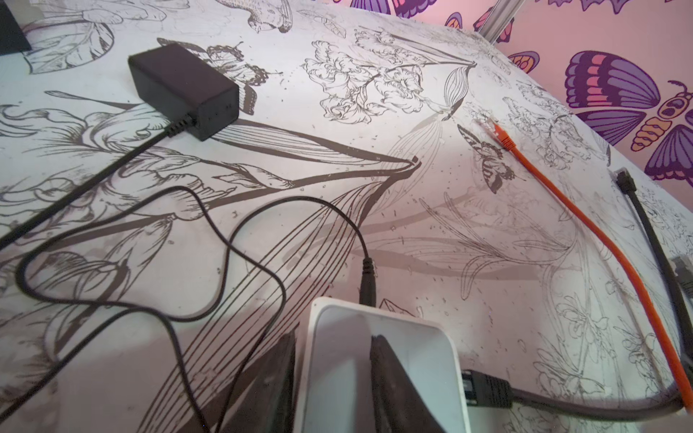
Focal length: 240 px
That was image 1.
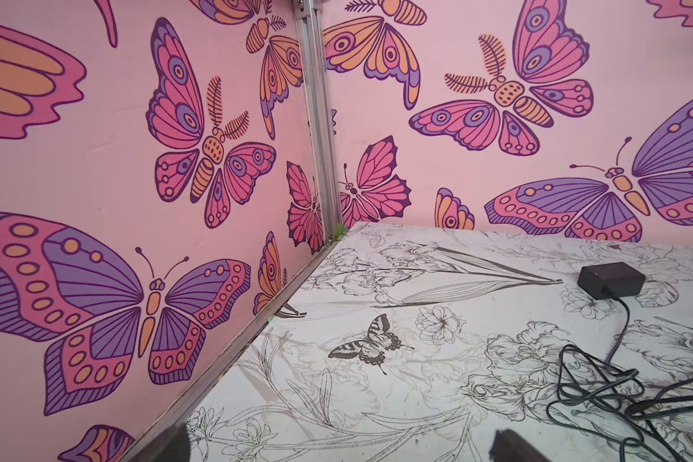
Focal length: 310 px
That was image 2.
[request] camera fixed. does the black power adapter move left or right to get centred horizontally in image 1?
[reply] right
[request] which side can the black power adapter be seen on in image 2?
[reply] right
